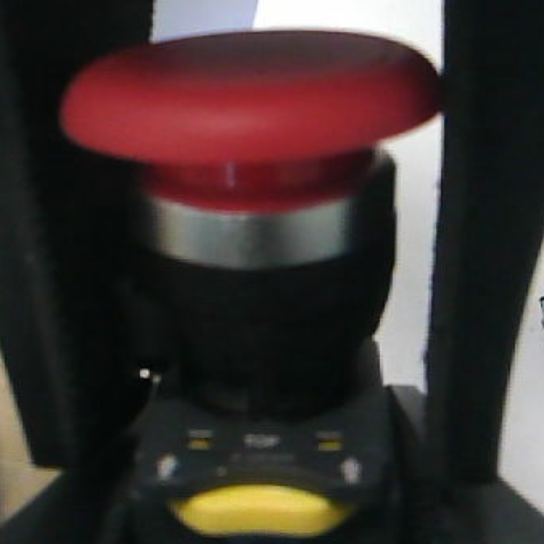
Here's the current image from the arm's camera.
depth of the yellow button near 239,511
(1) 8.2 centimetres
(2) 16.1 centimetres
1
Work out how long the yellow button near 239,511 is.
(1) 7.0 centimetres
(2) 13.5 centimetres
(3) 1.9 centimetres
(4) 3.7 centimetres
3
